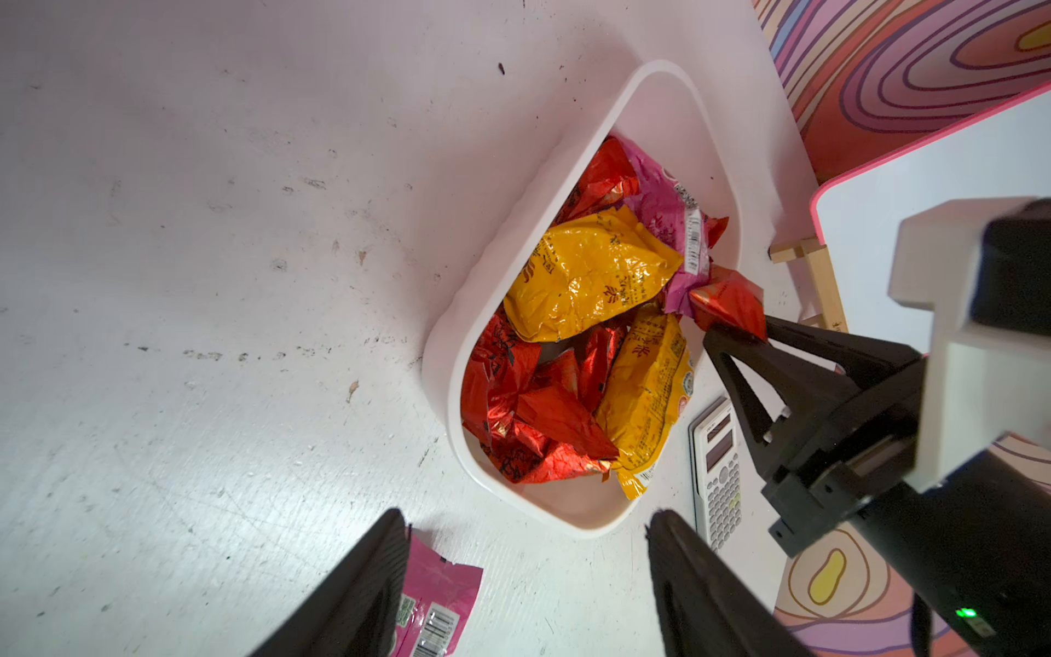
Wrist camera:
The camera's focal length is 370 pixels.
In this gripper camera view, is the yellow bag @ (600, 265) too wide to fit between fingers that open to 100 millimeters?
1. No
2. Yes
1

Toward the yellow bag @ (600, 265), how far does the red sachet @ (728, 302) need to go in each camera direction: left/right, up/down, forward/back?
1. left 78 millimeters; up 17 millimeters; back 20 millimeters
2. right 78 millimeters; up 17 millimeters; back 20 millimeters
1

